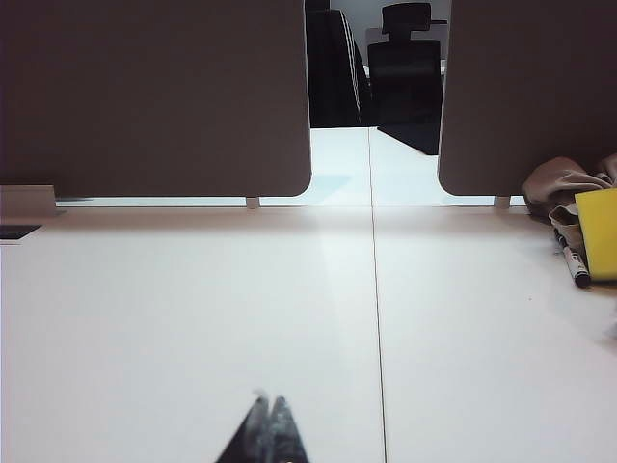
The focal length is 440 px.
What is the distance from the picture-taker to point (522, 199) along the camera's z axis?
707 millimetres

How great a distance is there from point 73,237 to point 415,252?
49.1 centimetres

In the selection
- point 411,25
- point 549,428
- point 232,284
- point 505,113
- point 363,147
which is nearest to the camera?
point 549,428

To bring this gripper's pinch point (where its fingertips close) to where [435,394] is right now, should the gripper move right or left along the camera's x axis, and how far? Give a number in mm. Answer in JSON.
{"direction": "right", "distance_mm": 101}

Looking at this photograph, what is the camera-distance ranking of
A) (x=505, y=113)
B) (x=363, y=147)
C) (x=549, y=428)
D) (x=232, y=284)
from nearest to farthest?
(x=549, y=428)
(x=232, y=284)
(x=505, y=113)
(x=363, y=147)

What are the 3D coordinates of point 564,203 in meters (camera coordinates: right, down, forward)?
(0.325, -0.035, 0.571)

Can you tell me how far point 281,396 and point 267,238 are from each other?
1.011 feet

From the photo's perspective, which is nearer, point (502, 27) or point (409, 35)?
point (502, 27)

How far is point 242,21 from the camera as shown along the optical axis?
24.01 inches

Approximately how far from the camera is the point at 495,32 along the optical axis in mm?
577

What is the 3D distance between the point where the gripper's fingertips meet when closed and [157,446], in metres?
0.25

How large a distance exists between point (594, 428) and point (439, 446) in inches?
4.32

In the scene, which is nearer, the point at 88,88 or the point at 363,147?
the point at 88,88

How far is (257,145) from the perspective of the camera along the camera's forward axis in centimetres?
68.1

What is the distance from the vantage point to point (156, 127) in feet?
2.24

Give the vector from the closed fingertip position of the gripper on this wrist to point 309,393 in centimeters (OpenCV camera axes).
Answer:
(0.6, 8.9, 24.5)

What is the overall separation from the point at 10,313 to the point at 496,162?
2.112 ft

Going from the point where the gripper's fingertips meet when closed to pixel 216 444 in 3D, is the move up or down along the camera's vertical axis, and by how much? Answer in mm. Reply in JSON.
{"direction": "down", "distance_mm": 108}

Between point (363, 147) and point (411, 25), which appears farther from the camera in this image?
point (411, 25)

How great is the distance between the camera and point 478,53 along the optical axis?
0.59m

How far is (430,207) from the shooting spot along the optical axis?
0.71 meters

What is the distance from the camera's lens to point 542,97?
59.7 cm

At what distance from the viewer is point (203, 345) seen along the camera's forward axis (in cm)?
39.9

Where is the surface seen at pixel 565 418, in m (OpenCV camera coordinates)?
(0.178, 0.133, 0.311)

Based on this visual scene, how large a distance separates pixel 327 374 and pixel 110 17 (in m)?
0.58

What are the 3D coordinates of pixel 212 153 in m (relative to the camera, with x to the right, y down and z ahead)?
(-0.160, -0.121, 0.693)

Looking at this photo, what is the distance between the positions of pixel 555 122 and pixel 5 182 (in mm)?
874
